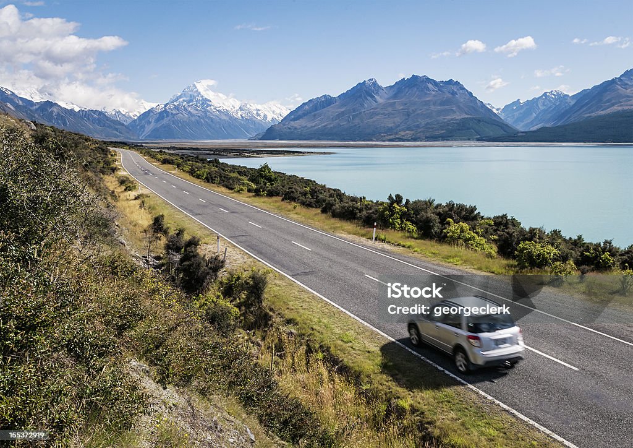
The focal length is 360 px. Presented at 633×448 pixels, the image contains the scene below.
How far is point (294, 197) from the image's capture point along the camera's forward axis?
38.0 meters

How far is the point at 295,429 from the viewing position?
26.0 feet

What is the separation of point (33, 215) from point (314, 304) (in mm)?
9496

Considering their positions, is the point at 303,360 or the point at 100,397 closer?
the point at 100,397

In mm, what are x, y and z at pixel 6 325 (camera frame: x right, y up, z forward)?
(-4238, -1390, 4957)

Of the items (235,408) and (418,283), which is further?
(418,283)

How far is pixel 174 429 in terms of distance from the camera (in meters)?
6.13

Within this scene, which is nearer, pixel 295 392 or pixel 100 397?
pixel 100 397

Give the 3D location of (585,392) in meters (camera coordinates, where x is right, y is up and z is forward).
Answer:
(6.41, -4.02, 8.66)

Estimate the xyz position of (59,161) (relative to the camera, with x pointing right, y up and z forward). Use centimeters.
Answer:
(-789, 191, 1114)

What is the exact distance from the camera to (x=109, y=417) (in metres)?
5.52

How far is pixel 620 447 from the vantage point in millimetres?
7145

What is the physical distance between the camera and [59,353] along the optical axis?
5.66 m

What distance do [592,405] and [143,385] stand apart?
382 inches

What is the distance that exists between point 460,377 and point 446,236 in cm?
1580

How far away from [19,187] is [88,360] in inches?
188

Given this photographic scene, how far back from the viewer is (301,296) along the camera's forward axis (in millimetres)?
15203

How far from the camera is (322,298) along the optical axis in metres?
14.9

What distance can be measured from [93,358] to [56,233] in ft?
14.4

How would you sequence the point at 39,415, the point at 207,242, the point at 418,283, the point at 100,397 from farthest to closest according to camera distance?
the point at 207,242, the point at 418,283, the point at 100,397, the point at 39,415

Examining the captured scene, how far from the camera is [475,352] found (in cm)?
926

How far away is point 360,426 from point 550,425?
4074mm

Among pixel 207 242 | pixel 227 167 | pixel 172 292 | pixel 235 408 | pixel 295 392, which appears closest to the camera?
pixel 235 408
